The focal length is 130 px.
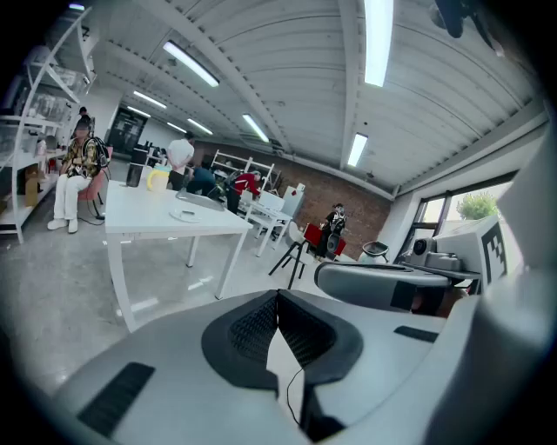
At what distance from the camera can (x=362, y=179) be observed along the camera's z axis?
3610mm

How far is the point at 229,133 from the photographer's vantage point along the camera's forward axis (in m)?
4.702

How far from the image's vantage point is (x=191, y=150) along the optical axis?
200.7 cm

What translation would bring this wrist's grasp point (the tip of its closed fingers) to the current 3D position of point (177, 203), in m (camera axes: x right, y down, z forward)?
(-0.589, -0.171, 0.556)

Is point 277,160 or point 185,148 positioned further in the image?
point 277,160

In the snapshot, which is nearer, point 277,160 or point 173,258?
point 173,258

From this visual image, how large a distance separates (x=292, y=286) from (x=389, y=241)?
2.739 m

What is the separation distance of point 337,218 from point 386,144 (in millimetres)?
1975

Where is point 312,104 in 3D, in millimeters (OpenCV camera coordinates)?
(666, -2265, 1949)

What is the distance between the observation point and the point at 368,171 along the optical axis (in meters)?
3.200

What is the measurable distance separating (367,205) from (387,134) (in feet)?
7.830

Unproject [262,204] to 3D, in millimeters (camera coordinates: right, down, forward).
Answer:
(-258, -341, 2321)

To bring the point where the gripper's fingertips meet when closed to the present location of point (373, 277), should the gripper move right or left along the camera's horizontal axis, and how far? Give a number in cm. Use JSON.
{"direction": "right", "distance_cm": 6.1}

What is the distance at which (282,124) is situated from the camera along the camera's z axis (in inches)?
120.12

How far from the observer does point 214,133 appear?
16.213ft

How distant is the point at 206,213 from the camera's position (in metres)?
0.756

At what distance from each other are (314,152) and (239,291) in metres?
4.230

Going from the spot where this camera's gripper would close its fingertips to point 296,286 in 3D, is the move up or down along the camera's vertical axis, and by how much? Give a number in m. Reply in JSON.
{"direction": "down", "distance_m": 0.868}

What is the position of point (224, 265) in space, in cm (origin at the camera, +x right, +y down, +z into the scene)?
(-66.1, 52.6, 155.0)

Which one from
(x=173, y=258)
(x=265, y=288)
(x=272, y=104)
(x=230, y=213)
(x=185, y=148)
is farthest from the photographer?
(x=272, y=104)

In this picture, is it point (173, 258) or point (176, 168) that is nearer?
point (173, 258)

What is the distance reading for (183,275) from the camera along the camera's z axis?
3.584 feet

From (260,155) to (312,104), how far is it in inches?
127.51

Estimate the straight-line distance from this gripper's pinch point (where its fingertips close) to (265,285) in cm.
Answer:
162.9

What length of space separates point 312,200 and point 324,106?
9.014 feet

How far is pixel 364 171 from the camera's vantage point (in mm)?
3329

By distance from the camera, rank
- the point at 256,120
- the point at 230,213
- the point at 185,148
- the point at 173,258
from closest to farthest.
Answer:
the point at 230,213
the point at 173,258
the point at 185,148
the point at 256,120
